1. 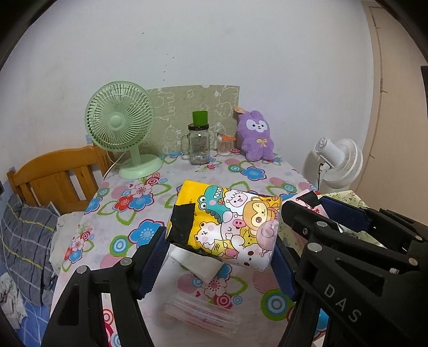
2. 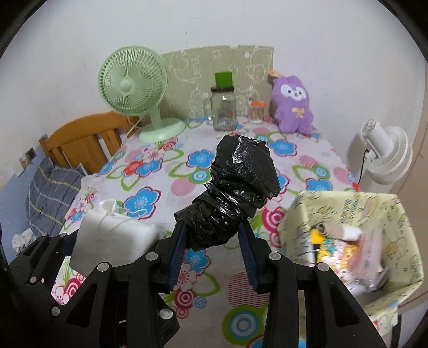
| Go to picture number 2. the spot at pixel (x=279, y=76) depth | 450 millimeters |
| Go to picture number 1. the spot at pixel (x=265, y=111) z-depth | 661 millimeters |
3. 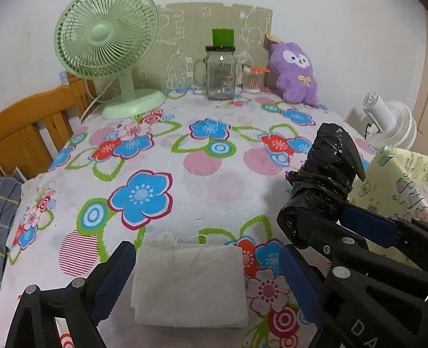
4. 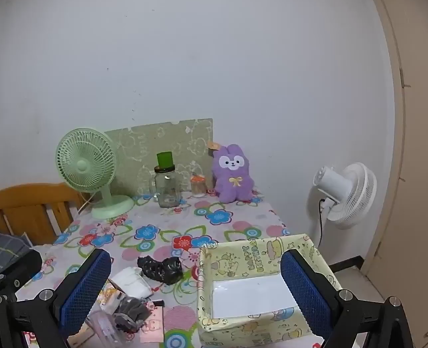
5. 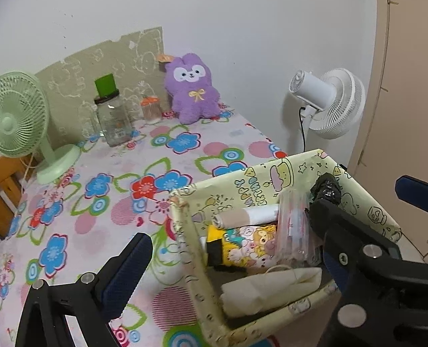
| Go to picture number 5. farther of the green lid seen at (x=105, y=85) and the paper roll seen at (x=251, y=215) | the green lid |
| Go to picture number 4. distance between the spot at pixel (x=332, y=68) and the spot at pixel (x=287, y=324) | 986 millimeters |
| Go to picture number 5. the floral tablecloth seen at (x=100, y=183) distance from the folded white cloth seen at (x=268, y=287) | 393 millimeters |
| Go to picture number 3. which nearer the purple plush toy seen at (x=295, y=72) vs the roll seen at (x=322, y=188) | the roll |
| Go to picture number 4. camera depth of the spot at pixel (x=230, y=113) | 766 millimeters |
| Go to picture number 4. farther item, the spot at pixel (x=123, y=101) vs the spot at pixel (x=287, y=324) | the spot at pixel (x=123, y=101) |
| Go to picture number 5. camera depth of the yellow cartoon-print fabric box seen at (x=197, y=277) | 145 millimeters |
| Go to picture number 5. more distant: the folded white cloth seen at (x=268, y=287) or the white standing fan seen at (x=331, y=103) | the white standing fan |
